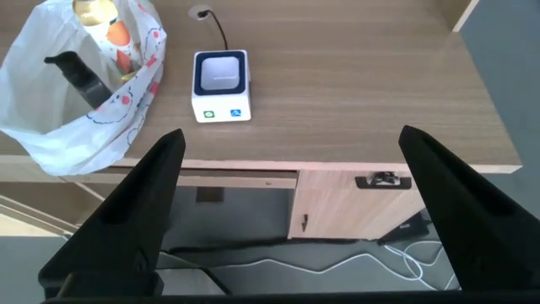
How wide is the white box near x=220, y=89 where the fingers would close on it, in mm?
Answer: Just about 93 millimeters.
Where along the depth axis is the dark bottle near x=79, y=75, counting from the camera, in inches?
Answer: It's about 16 inches away.
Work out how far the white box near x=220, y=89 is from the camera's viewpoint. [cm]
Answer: I'd estimate 45 centimeters.
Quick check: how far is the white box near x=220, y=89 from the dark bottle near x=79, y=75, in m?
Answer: Roughly 0.21 meters.
